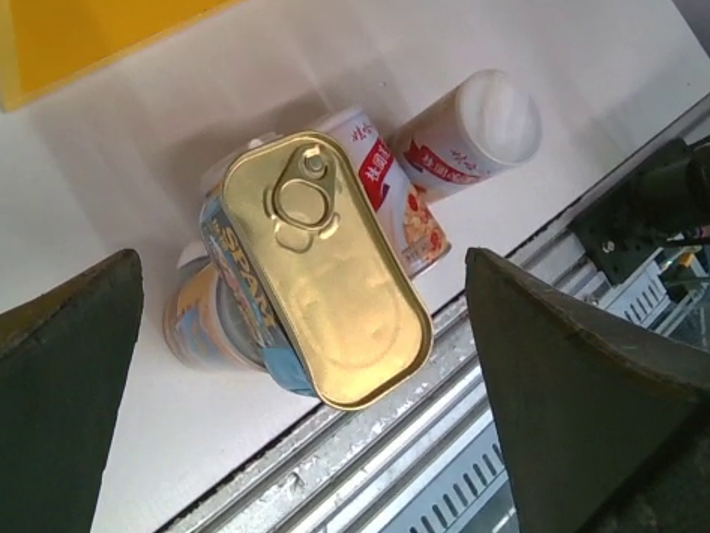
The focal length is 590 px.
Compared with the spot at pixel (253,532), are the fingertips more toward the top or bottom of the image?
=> top
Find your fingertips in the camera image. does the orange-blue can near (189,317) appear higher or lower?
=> lower
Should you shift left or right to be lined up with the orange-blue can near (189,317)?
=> left
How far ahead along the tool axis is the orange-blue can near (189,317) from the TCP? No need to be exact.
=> roughly 6 cm
